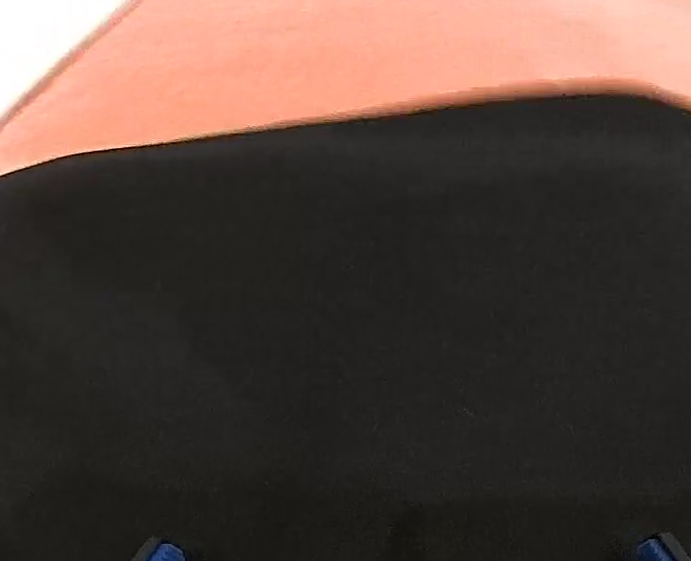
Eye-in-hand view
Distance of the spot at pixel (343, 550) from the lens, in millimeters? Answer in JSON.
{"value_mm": 114}
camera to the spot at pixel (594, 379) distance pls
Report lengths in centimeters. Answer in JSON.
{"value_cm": 13.7}
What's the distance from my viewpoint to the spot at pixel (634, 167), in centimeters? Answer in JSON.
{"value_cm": 19.2}
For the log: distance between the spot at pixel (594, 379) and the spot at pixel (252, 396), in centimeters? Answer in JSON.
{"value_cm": 8.5}
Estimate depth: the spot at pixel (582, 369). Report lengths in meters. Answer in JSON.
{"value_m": 0.139}
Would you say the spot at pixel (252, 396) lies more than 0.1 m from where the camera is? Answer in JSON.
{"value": true}
